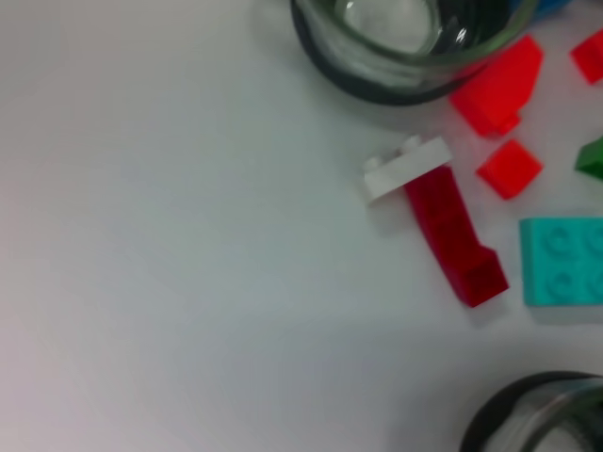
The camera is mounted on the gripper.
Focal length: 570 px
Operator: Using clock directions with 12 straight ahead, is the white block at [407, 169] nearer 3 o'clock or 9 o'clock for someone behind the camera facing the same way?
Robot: 3 o'clock
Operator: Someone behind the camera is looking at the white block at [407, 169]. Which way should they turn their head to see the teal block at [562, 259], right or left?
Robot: right
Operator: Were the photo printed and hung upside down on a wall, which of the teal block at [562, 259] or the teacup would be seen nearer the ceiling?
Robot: the teal block
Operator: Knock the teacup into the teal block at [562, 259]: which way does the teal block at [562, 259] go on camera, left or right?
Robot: right
